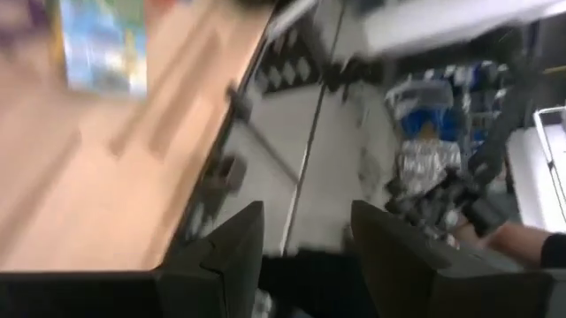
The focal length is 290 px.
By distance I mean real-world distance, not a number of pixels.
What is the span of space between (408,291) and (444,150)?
350.7 cm

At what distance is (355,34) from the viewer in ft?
12.82

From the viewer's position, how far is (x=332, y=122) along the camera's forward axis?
3017mm

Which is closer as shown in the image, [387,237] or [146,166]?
[387,237]

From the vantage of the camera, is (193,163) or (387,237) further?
(193,163)

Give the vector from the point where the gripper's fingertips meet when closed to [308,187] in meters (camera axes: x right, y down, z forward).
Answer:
(0.189, 0.202, 2.348)

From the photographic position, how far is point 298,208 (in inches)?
90.47

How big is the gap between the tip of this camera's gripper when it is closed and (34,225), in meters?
0.24

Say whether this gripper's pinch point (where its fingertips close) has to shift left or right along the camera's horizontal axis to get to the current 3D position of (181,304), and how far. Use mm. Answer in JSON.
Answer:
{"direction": "left", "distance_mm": 24}

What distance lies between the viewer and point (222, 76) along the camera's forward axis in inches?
16.58

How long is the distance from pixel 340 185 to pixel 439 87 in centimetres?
156.2

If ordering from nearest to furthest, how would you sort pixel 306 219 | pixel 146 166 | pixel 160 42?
pixel 146 166, pixel 160 42, pixel 306 219

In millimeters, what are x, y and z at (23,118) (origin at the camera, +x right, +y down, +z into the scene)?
(-204, -34, 221)

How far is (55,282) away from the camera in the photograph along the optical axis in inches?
1.36

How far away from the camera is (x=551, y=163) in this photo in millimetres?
3929

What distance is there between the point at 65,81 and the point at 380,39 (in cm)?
461.0

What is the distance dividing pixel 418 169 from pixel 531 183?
2.08 metres

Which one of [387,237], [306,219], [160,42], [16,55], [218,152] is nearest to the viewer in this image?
[387,237]

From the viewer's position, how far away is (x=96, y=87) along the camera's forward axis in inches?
9.84

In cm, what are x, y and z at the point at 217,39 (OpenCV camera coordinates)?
(-9.8, -18.0, 41.9)

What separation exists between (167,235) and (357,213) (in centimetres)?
27.8

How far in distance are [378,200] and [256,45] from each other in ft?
12.36

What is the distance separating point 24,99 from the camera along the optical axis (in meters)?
0.22

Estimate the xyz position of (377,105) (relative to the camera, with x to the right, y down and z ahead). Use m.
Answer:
(1.298, -0.794, 4.025)

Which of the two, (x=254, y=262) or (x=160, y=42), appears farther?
(x=160, y=42)

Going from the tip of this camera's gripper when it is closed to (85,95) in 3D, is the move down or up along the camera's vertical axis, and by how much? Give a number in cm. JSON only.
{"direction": "up", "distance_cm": 8.0}

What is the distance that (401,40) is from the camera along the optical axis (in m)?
4.13
